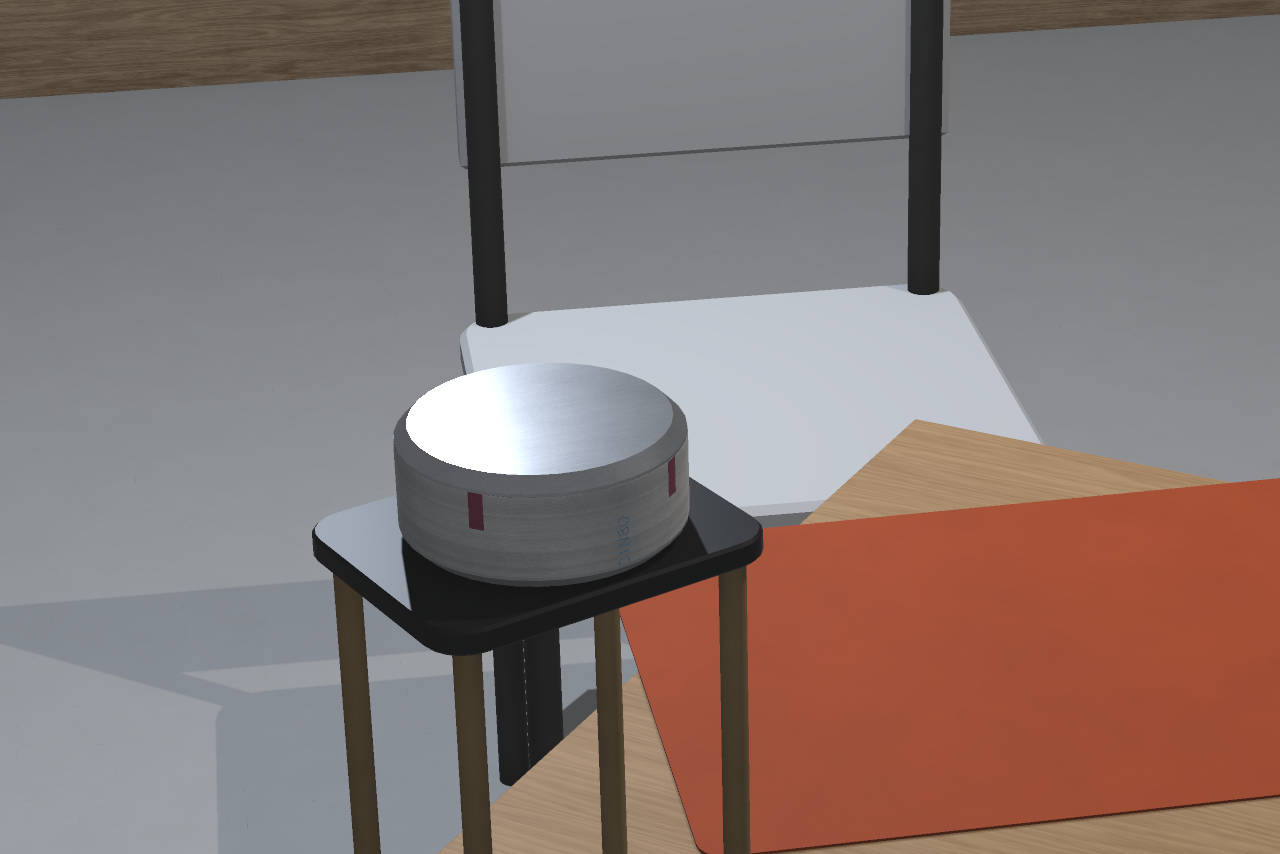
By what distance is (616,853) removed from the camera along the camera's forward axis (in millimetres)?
1030

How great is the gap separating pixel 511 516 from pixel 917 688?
0.508 meters

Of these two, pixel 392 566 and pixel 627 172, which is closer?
pixel 392 566

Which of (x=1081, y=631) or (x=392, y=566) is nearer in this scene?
(x=392, y=566)

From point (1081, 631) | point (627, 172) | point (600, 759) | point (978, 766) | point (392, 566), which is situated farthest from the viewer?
point (627, 172)

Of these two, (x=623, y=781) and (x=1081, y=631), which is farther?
(x=1081, y=631)

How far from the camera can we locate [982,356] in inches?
103.86

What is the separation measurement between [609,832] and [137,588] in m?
2.321

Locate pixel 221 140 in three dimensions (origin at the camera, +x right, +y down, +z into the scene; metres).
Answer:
(-0.601, -0.411, 4.538)

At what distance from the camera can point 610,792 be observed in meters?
1.021

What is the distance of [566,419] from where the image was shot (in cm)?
90.8

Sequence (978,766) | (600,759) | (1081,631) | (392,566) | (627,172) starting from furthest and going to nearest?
(627,172), (1081,631), (978,766), (600,759), (392,566)

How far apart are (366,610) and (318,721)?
0.225m

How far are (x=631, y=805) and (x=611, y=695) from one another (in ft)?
0.913

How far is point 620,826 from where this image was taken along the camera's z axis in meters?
1.027

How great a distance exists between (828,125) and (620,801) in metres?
1.724

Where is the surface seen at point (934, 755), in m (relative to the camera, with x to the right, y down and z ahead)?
(0.121, 0.135, 1.302)

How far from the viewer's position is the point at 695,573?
90.5 cm

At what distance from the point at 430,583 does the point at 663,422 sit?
81 mm

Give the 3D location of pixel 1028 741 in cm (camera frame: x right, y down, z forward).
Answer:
(16.1, 13.0, 131.0)

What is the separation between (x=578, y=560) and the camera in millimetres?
884

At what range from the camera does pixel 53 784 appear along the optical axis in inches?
115.72

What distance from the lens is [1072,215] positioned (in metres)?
4.184
